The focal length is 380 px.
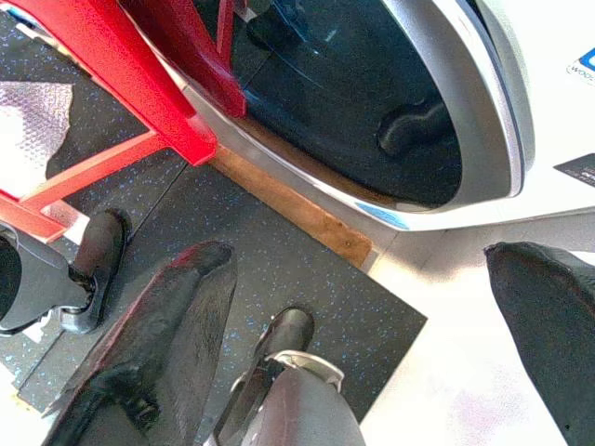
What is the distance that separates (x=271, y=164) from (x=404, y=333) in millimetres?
410

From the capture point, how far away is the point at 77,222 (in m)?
0.650

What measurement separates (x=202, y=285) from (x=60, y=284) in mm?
526

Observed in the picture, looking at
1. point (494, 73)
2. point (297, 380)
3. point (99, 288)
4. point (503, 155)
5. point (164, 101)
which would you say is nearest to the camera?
point (494, 73)

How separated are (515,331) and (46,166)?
2.517 feet

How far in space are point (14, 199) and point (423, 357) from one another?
2.214 feet

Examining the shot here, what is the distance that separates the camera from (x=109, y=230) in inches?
24.64

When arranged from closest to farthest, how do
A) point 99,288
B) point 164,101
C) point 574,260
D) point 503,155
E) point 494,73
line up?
point 574,260
point 494,73
point 503,155
point 164,101
point 99,288

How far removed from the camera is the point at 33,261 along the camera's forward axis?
40.7cm

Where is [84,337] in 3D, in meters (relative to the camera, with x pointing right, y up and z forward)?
(-0.367, -0.205, 0.637)

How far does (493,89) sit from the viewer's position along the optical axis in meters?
0.176

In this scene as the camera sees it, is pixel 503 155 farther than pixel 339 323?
No

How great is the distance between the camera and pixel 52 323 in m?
0.638

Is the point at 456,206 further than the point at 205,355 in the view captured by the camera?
Yes

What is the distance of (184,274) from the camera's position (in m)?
0.072

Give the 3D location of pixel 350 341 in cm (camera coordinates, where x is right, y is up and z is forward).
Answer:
(9.0, -21.2, 64.3)

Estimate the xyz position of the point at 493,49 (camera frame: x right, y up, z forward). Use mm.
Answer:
(87, 75, 168)

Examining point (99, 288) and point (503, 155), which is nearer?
point (503, 155)

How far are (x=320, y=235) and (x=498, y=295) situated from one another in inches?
24.44

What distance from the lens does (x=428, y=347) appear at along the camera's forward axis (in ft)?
2.073

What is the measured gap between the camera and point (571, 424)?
7.2cm

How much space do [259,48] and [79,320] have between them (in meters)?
0.516

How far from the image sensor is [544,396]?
0.262 ft
